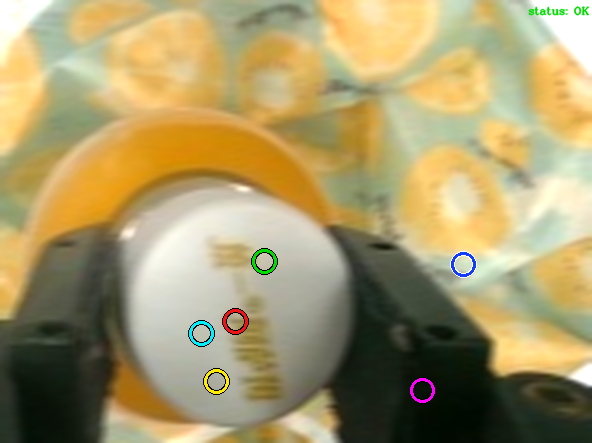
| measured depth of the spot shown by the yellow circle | 0.089 metres |
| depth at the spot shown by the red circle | 0.089 metres |
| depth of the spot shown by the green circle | 0.090 metres |
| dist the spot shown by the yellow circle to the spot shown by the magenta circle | 0.026 metres |
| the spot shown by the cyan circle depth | 0.088 metres |
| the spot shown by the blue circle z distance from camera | 0.295 metres |
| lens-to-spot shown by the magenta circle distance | 0.080 metres |
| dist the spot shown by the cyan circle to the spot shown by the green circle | 0.013 metres |
